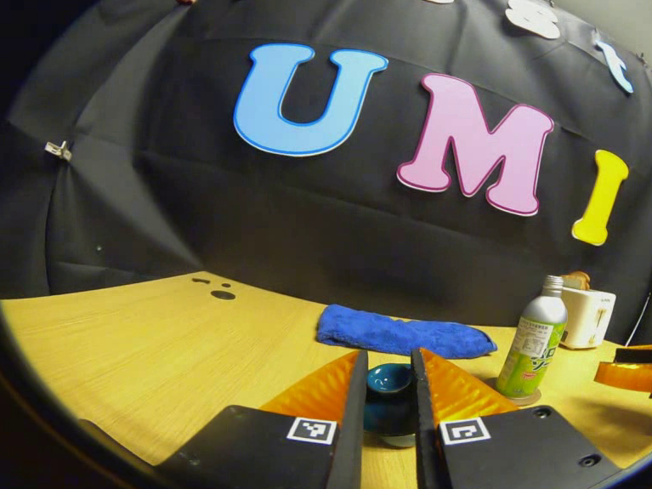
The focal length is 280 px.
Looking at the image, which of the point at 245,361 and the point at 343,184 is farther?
the point at 343,184

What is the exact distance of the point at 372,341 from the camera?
1.348ft

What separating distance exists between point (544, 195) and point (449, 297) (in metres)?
0.369

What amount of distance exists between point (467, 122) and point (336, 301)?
55.7 cm

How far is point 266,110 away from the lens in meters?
0.546

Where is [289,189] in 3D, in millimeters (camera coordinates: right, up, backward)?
(-83, 135, -582)

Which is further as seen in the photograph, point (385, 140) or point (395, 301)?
point (395, 301)

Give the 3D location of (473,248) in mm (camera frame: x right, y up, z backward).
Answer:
(327, -14, -541)

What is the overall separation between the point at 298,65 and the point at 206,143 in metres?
0.308

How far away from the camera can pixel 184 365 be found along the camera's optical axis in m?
0.256

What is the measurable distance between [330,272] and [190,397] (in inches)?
17.56

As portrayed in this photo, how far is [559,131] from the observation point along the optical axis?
45.1cm

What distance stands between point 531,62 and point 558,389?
92.0 cm

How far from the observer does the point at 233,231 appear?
0.626 metres

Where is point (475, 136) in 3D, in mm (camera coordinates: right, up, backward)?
(321, 275, -491)

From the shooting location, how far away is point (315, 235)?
0.596m

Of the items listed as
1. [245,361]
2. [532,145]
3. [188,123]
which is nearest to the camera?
[245,361]

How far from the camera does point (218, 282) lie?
65.5cm

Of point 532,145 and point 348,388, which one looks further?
point 532,145

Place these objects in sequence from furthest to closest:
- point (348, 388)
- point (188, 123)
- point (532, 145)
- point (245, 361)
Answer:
point (188, 123) > point (532, 145) > point (245, 361) > point (348, 388)

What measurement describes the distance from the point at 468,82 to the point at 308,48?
41.8 cm

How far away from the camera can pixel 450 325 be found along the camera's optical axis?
520 mm

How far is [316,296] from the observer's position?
0.627 m
